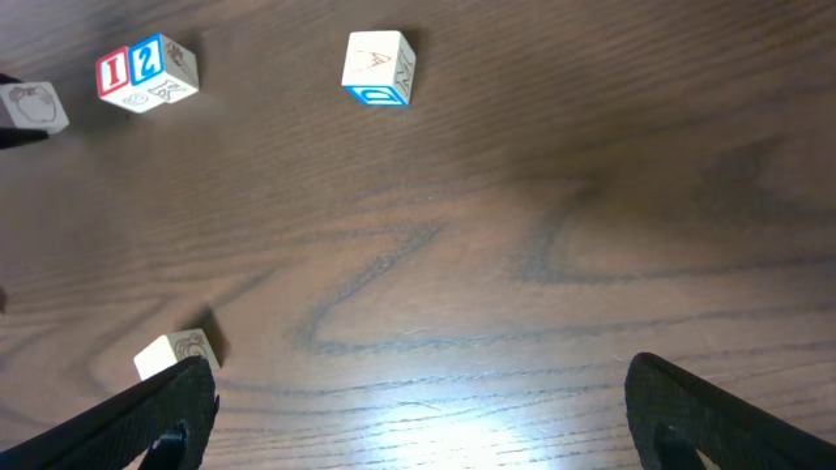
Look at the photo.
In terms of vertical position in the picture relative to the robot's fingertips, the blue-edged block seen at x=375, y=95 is further up.
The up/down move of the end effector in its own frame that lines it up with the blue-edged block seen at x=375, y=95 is 0.043m up.
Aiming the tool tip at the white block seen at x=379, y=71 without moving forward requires 0.019m left and 0.056m up.
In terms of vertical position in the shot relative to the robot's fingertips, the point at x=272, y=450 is further down.
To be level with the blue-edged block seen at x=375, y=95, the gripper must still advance 0.176m.
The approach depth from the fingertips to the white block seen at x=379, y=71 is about 0.167m.
